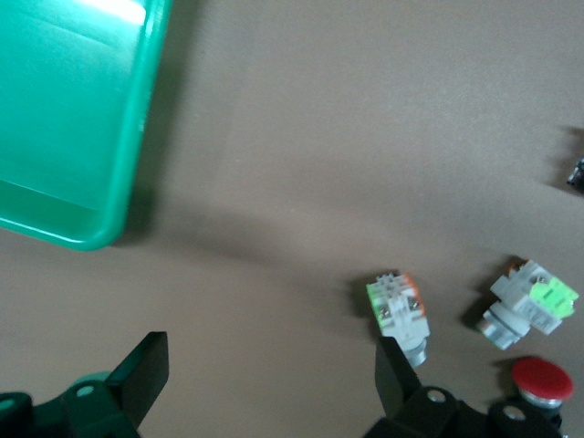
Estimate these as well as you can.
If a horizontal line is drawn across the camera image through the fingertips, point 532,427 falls below it.
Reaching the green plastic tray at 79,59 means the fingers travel 4.7 inches left, 6.1 inches up and 2.4 inches forward.
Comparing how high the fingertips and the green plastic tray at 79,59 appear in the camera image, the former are lower.
